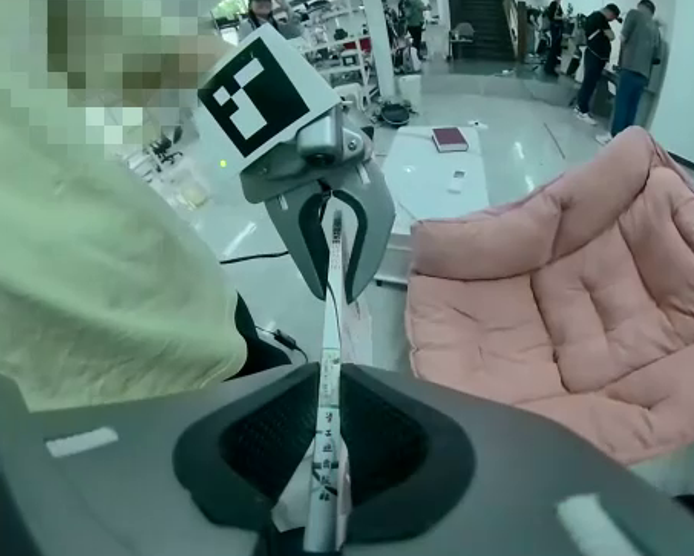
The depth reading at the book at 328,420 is 0.102 meters.
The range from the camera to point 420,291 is 0.679 meters.
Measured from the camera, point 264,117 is 0.119 meters away.
